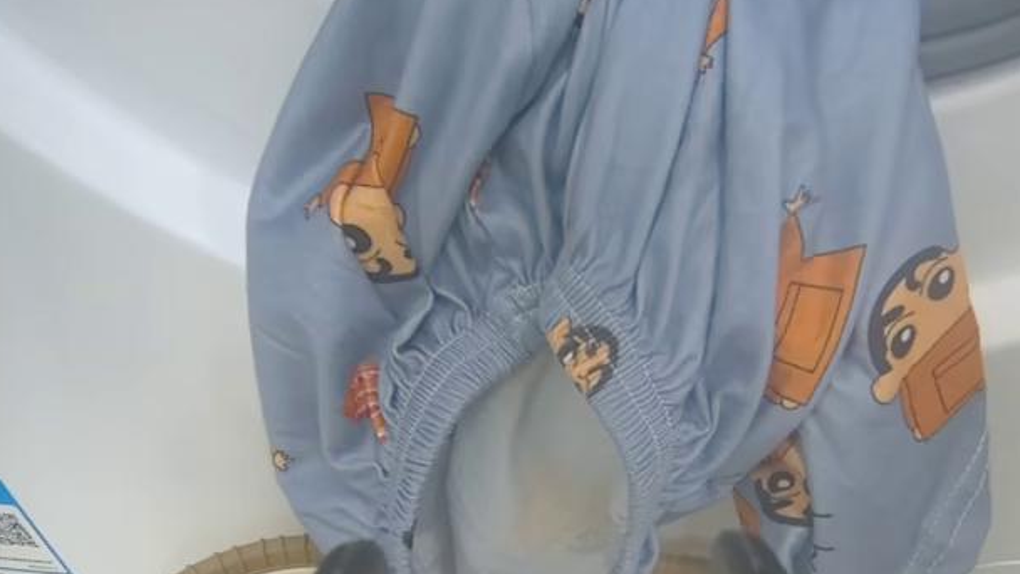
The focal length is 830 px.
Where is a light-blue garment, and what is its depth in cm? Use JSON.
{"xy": [613, 316], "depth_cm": 18.2}
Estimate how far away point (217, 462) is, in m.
0.29
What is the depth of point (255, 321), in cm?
21.3
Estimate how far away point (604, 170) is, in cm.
17.4
